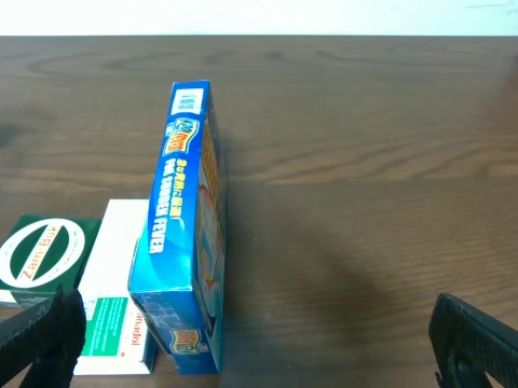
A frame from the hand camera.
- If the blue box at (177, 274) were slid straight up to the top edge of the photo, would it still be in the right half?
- no
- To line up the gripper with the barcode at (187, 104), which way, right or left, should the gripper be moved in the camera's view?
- left
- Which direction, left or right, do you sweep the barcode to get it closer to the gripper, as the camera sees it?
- right
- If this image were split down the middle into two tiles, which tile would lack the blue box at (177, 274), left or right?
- right
